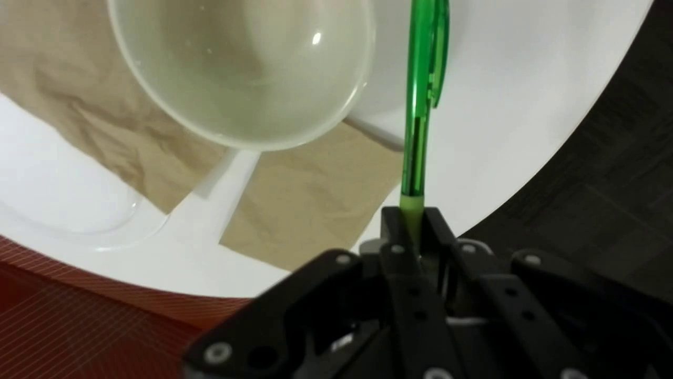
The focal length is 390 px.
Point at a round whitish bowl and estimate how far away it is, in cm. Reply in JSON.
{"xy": [251, 67], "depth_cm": 24.8}
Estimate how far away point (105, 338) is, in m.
0.805
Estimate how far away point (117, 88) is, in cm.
27.0
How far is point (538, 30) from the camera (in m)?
0.243
